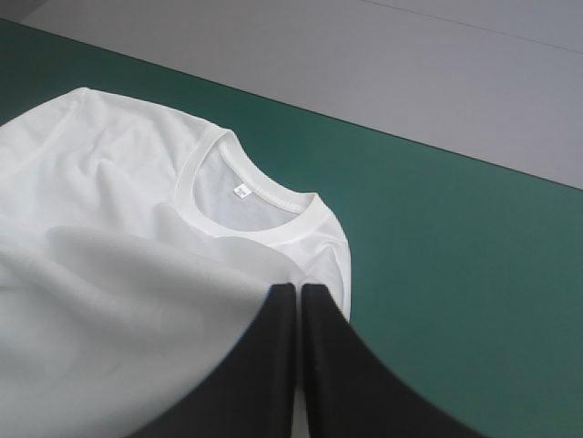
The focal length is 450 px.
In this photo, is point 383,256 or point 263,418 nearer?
point 263,418

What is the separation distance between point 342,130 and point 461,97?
0.195 metres

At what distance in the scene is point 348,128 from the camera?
1.935ft

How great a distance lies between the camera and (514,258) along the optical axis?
0.486 m

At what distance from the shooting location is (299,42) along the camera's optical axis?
71.4 centimetres

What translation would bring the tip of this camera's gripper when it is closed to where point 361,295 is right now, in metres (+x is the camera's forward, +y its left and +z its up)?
(0.329, -0.070, -0.065)

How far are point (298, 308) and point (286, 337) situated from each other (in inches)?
0.56

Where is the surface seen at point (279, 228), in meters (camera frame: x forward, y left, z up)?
(0.479, 0.012, -0.033)

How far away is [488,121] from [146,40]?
1.709 feet

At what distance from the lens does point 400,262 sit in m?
0.476

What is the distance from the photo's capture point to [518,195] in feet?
1.762

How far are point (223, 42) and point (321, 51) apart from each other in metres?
0.153

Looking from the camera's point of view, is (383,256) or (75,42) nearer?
(383,256)

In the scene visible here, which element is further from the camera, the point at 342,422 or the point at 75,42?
the point at 75,42

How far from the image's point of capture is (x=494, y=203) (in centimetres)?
52.8

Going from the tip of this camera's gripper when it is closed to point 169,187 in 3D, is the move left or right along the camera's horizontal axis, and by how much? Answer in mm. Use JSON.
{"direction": "left", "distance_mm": 131}

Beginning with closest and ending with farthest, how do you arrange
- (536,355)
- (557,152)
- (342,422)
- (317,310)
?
(342,422) → (317,310) → (536,355) → (557,152)

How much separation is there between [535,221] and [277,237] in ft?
0.970

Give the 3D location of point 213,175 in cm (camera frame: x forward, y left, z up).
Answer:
(52.1, 8.9, 2.6)

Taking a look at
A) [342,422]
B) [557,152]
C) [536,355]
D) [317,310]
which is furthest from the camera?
[557,152]

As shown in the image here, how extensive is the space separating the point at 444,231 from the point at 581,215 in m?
0.168

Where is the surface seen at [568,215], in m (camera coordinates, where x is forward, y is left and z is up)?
(0.523, -0.321, -0.021)

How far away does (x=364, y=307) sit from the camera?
44.4cm

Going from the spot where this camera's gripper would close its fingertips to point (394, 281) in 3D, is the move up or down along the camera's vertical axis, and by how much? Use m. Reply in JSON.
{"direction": "down", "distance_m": 0.054}

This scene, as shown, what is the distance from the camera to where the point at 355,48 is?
0.710 m

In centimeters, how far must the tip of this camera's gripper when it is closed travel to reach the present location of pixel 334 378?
4.7

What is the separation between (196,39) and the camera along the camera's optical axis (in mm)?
709
